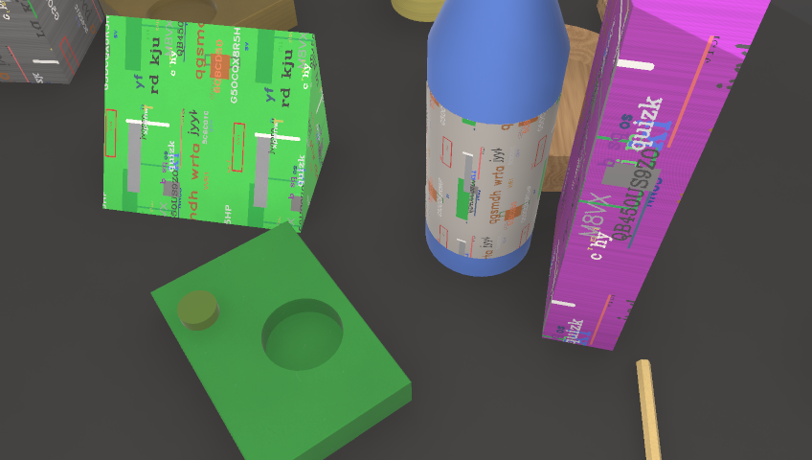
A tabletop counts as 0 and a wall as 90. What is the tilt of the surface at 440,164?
Roughly 90°.
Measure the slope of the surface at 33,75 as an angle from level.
Roughly 90°.
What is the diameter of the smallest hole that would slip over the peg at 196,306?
Roughly 0.7 inches.
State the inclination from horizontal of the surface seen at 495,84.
Roughly 70°.
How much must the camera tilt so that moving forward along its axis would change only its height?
Roughly 38°.
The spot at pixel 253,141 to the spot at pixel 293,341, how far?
Roughly 4.1 inches.
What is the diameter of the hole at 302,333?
Roughly 1.4 inches.
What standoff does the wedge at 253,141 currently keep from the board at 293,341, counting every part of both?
Roughly 0.3 inches.
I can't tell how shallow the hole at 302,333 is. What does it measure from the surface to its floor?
Roughly 0.4 inches.
